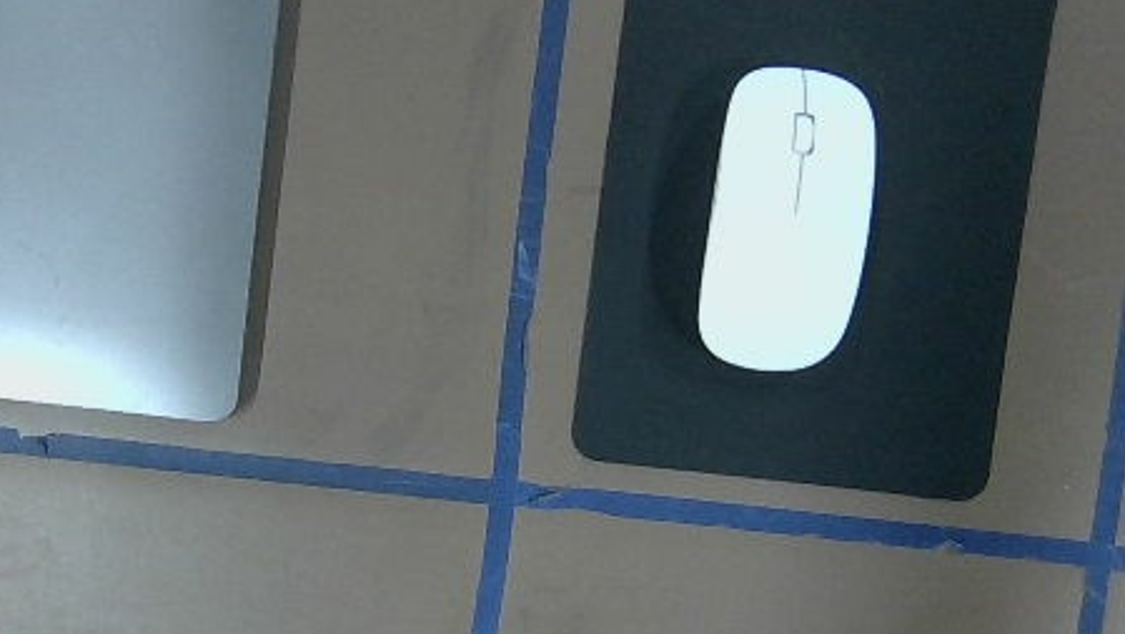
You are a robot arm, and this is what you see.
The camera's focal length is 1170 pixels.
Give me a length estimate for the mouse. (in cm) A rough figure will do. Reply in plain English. 11 centimeters, roughly.
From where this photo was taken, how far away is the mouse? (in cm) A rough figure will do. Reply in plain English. The camera is 43 centimeters from the mouse.
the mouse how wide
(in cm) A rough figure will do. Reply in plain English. 6 centimeters or so.
